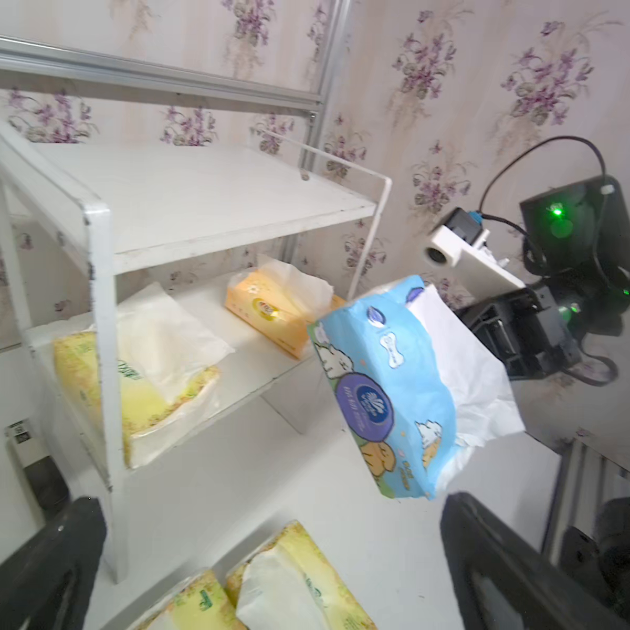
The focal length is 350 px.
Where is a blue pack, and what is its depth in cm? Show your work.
Location: (370, 339)
Opposite edges: (345, 419), (440, 379)
Span in pixels = √((440 - 345)² + (419 - 379)²) = 103 px
True span ≈ 7.2 cm
Depth = focal length · true span / span in pixels = 350 · 7.2 / 103 = 24.5 cm
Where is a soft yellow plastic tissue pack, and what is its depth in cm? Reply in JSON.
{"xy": [307, 556], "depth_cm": 35.2}
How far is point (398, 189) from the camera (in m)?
0.774
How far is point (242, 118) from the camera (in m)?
0.735
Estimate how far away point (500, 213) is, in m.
0.658
